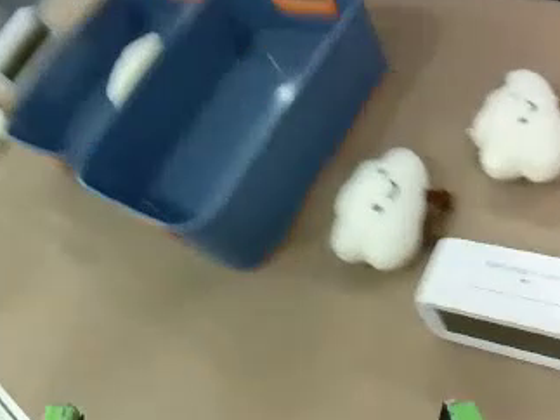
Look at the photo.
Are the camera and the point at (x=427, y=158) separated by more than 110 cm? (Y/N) N
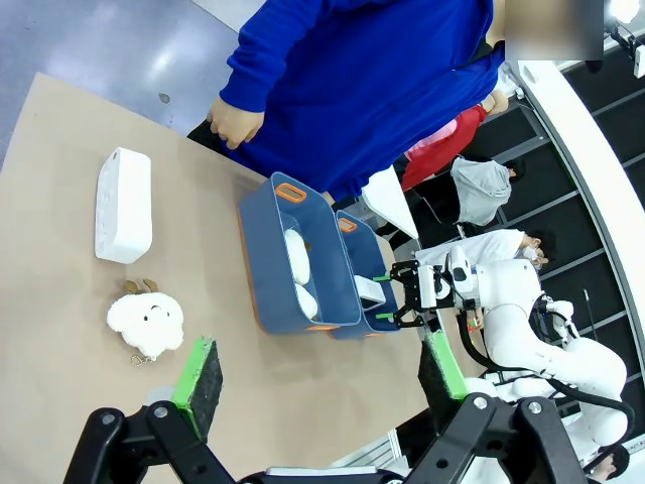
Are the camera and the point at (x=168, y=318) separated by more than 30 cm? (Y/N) Y
